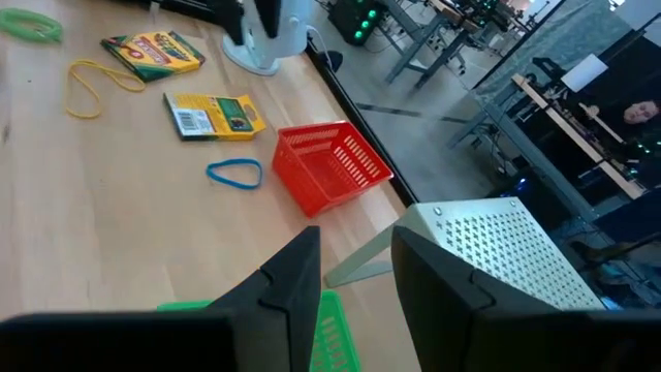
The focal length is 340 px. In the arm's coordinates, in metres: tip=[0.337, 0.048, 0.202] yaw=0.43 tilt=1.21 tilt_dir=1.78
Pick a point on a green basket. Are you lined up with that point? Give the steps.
Green basket: pixel (334, 350)
Where the gripper would land if lowered vertically: below the picture
Error right in the picture ~ 0.102 m
Error up in the picture ~ 0.039 m
Picture right, in the arm's axes = (cos(yaw), sin(yaw)) = (cos(0.43), sin(0.43)) = (0.909, 0.417)
Picture up, in the arm's axes = (-sin(yaw), cos(yaw)) = (-0.417, 0.909)
Move = error right * picture right + error up * picture up = 0.102 * (0.909, 0.417) + 0.039 * (-0.417, 0.909) = (0.076, 0.078) m
New position = tip + move = (0.337, 0.048) + (0.076, 0.078) = (0.413, 0.126) m
Distance to move = sqrt(0.076**2 + 0.078**2) = 0.109 m
Lined up (within 0.02 m)? 0.109 >= 0.02, so no
